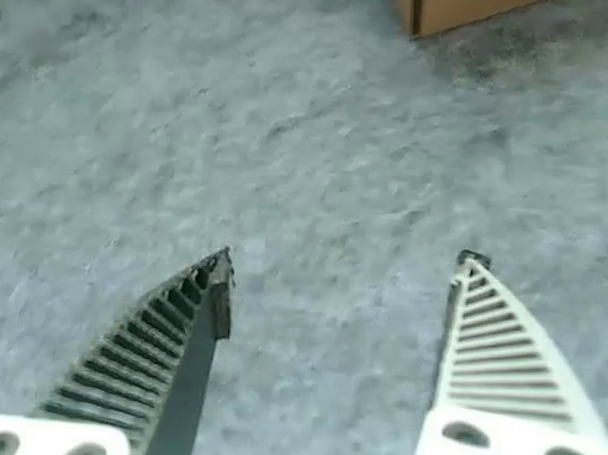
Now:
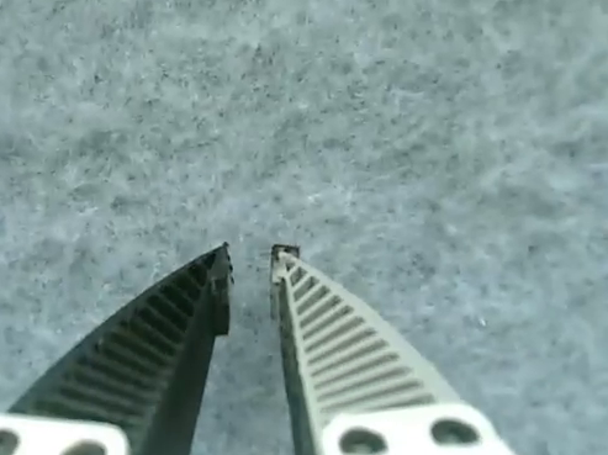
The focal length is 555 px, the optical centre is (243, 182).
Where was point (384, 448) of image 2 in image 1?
on the gripper
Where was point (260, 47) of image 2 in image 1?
[344, 321]
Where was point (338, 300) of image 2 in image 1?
on the gripper
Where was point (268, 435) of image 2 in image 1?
out of view
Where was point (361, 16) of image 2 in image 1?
[422, 307]
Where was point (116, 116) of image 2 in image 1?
[228, 362]
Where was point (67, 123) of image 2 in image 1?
hidden
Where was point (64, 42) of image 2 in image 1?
hidden
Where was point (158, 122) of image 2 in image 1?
[261, 371]
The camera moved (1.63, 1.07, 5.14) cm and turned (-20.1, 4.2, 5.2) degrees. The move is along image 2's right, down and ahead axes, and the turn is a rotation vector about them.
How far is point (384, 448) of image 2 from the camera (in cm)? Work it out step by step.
Match in image 1: it moves with the camera, so can't triangulate
Depth by eye ≈ 7.2 cm
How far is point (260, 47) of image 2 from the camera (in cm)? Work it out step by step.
Match in image 1: (344, 321)
Lens distortion: small
Corrected for the turn = (344, 321) rotated by (20.1, -4.2, -5.2) degrees = (303, 115)
Shift in y = 115 - 47 = 68 px
Pixels from centre = 115 - 182 = -67 px
Depth = (focal length · move down - pixels from centre · move ahead) / shift = (555 · 1.07 - (-67) · 5.14) / 68 = (593.85 - (-344.38)) / 68 = 938.23 / 68 = 13.8 cm
